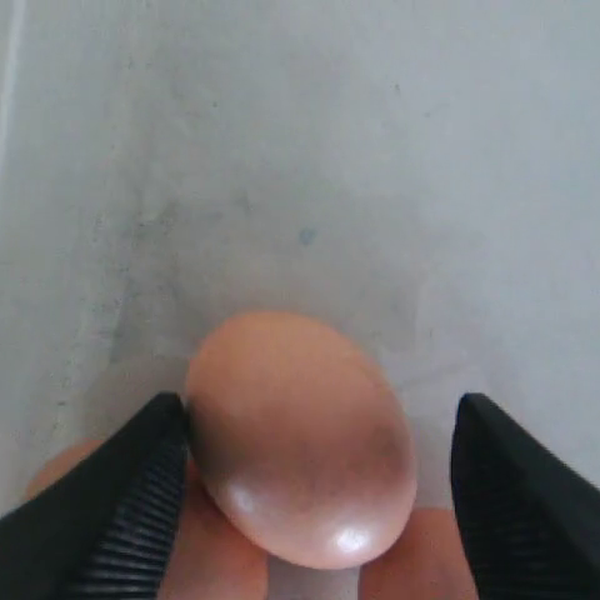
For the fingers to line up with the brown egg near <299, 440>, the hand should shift 5mm to the left.
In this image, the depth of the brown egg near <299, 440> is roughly 110mm.
